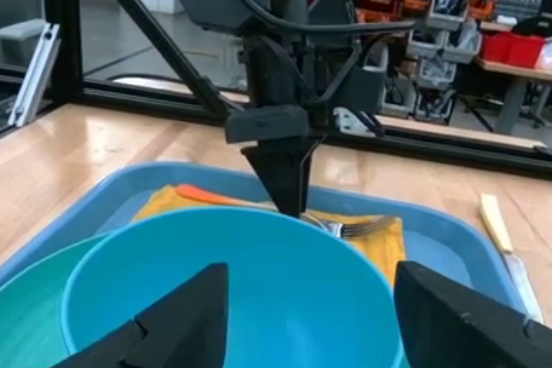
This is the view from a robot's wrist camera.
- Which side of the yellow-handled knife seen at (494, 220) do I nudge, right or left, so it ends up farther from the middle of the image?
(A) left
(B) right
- A
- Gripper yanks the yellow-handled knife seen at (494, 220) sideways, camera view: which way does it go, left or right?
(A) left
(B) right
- A
